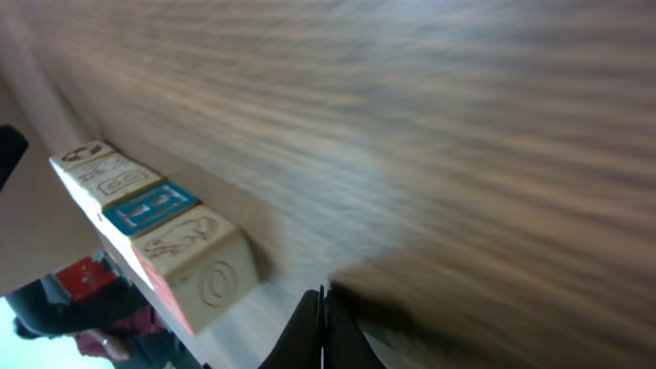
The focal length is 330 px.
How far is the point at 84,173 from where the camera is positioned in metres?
0.163

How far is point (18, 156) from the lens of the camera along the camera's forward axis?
23.9cm

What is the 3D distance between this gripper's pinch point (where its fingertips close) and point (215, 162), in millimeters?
55

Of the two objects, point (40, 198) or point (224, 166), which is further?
point (40, 198)

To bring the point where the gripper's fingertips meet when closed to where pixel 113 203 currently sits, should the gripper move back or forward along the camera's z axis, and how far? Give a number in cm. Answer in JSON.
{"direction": "forward", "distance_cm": 4.2}

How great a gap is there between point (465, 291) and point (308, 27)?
0.054m

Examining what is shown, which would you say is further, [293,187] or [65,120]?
[65,120]

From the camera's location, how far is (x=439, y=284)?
0.064 m

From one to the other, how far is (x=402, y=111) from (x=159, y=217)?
0.352ft

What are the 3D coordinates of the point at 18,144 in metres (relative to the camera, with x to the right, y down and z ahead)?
(-0.219, -0.028, 0.235)

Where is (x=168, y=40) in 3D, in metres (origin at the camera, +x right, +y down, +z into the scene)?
(-0.042, -0.039, 0.089)

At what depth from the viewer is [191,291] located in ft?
0.350

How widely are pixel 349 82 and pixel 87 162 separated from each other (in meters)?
0.175

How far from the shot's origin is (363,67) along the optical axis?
0.172ft

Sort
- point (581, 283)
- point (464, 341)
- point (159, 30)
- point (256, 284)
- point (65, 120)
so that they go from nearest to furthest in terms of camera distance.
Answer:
point (581, 283) < point (464, 341) < point (159, 30) < point (256, 284) < point (65, 120)

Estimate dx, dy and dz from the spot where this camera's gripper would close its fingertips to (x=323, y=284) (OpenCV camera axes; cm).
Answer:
(0.0, -0.6, 0.2)

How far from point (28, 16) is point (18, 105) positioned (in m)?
0.370

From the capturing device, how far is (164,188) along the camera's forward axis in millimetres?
144

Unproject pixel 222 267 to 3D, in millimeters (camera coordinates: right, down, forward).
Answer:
(-35, 29, 113)

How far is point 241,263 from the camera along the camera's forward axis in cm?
11.9

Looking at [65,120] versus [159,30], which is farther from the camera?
[65,120]

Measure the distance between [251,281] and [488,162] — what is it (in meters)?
0.102

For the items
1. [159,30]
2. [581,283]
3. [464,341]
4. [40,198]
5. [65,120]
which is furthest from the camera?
[40,198]

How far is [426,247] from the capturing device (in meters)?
0.062

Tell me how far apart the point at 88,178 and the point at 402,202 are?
0.159 m

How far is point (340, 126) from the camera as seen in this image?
2.43 inches

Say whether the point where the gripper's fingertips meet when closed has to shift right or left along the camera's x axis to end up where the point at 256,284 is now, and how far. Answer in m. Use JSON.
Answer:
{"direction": "left", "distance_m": 0.026}
